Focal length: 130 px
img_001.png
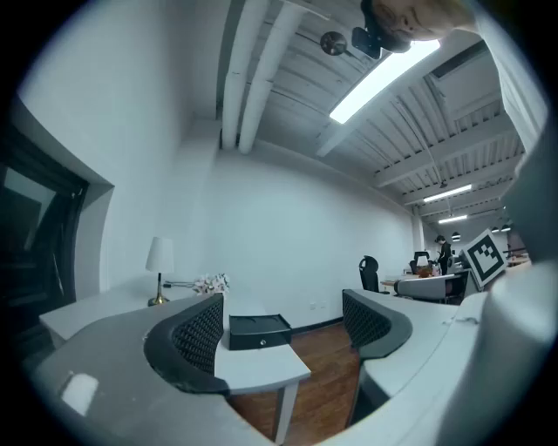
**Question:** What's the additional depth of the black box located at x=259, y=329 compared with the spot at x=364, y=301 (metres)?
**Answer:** 0.35m

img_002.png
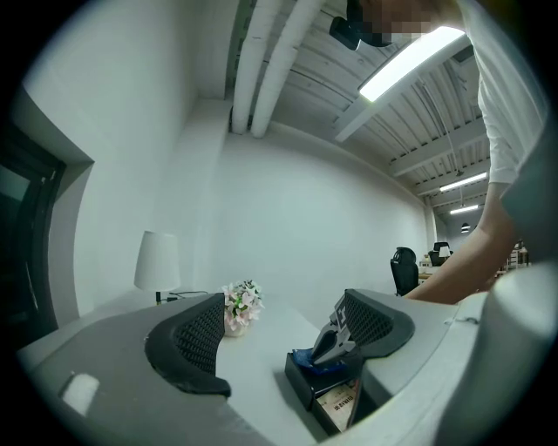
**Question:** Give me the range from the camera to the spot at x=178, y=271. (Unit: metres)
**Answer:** 0.35m

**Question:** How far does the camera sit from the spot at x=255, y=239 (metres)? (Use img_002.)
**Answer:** 1.19m

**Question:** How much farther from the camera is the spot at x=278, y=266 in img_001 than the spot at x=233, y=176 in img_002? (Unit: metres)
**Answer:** 0.32m

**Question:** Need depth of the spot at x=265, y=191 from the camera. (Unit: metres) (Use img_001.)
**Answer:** 1.61m

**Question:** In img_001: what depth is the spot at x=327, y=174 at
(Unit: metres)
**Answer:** 2.01m

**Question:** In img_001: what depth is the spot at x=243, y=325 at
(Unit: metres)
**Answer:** 0.43m

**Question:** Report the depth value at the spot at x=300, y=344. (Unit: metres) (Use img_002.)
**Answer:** 0.38m

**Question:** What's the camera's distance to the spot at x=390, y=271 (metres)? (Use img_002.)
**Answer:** 1.78m

